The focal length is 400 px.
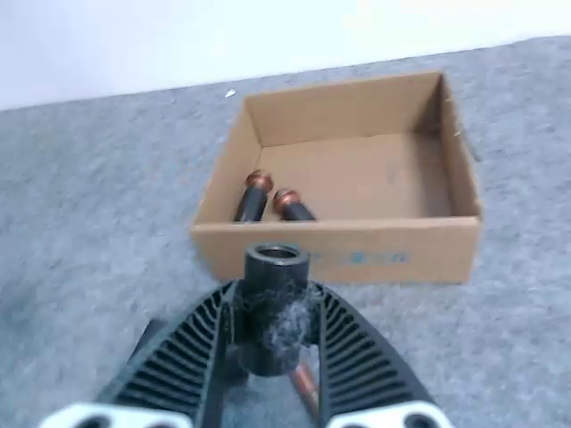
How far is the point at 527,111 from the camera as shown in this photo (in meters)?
0.32

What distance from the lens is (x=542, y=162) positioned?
27.9 cm

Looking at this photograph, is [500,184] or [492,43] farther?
[492,43]

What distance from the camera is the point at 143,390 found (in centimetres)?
8.1

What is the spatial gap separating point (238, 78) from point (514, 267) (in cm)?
36.1

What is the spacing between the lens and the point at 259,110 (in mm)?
330

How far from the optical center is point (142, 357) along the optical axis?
0.09 meters

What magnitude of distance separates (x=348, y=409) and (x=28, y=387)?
23.7cm

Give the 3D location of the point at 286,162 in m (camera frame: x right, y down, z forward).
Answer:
(-0.008, -0.043, 0.332)

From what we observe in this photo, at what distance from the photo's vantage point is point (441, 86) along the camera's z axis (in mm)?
291

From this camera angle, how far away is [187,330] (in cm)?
9.6

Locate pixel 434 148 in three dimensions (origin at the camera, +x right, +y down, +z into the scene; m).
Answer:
(0.104, -0.050, 0.306)

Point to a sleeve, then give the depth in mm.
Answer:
(277, 268), 104 mm

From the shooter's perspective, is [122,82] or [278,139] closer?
[278,139]

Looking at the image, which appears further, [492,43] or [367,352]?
[492,43]

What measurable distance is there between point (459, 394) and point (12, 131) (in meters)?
0.56

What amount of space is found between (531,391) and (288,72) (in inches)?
15.07

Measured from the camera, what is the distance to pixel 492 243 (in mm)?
240
